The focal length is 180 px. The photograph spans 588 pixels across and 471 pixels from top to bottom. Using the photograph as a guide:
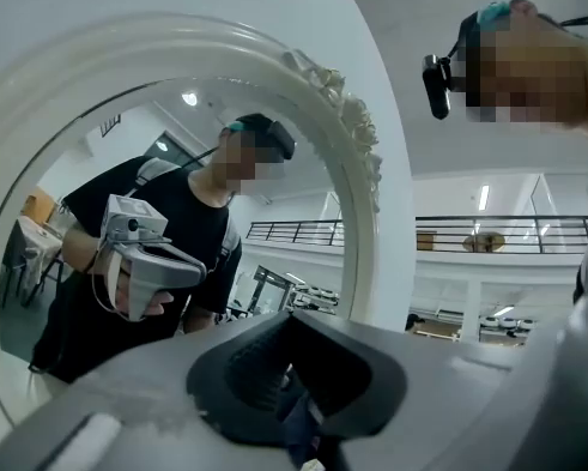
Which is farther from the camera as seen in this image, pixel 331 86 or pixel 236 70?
pixel 331 86

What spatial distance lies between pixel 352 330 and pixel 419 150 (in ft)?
15.095

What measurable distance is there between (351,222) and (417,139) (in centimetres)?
420.2

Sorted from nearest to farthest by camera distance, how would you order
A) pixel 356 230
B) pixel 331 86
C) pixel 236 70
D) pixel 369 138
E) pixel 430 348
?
pixel 430 348
pixel 236 70
pixel 331 86
pixel 369 138
pixel 356 230

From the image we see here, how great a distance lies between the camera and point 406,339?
0.068 m

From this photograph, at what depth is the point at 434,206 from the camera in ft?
11.617

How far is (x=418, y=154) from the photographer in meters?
3.353

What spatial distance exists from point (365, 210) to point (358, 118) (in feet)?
0.538

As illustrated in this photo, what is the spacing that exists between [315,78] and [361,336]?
0.257 metres

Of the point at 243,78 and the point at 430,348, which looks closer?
the point at 430,348

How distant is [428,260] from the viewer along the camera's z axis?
10.501 ft

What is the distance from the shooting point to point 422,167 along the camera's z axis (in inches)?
139.79

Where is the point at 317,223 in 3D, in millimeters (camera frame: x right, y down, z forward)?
(681, -334, 5095)

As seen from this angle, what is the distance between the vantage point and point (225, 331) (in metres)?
0.083

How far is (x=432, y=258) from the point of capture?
3166mm

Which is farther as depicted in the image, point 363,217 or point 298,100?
point 363,217

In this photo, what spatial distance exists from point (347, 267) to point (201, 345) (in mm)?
332

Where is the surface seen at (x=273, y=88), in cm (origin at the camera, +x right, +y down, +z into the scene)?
(-2.1, -16.6, 16.6)

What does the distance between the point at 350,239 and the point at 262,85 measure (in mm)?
302

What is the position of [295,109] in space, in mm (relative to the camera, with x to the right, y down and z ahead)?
(3, -172, 214)

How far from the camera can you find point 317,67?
171mm

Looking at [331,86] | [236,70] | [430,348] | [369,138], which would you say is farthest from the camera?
[369,138]

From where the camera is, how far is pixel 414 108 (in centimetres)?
258.7
